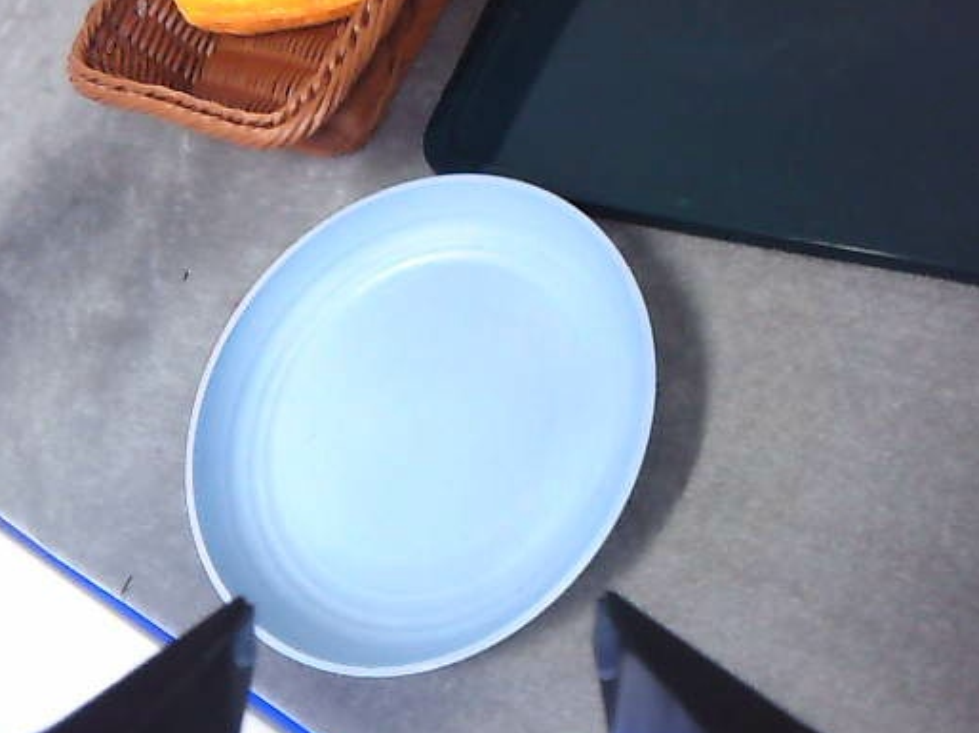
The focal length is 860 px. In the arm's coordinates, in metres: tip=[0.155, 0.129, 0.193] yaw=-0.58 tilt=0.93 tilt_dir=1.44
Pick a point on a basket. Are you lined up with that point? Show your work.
Basket: at (252, 90)
Where the gripper would land if it went straight down: (710, 730)
Gap right in the picture ≈ -0.184 m
Gap up in the picture ≈ 0.319 m
Picture right, in the arm's axes = (cos(yaw), sin(yaw)) = (cos(-0.58), sin(-0.58)) = (0.836, -0.548)
Picture up, in the arm's axes = (-sin(yaw), cos(yaw)) = (0.548, 0.836)
Move = gap right · picture right + gap up · picture up = -0.184 · (0.836, -0.548) + 0.319 · (0.548, 0.836) = (0.021, 0.368) m
New position = tip + move = (0.155, 0.129) + (0.021, 0.368) = (0.176, 0.497) m
Length of the move = √(0.021² + 0.368²) = 0.369 m
Lined up (within 0.02 m)? 0.369 ≥ 0.02, so no
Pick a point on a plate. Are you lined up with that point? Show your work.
Plate: at (421, 417)
Where the gripper would land if it went straight down: (710, 730)
Gap right in the picture ≈ -0.095 m
Gap up in the picture ≈ 0.121 m
Picture right, in the arm's axes = (cos(yaw), sin(yaw)) = (cos(-0.58), sin(-0.58)) = (0.836, -0.548)
Picture up, in the arm's axes = (-sin(yaw), cos(yaw)) = (0.548, 0.836)
Move = gap right · picture right + gap up · picture up = -0.095 · (0.836, -0.548) + 0.121 · (0.548, 0.836) = (-0.013, 0.153) m
New position = tip + move = (0.155, 0.129) + (-0.013, 0.153) = (0.142, 0.282) m
Length of the move = √((-0.013)² + 0.153²) = 0.154 m
Lined up (within 0.02 m)? 0.154 ≥ 0.02, so no
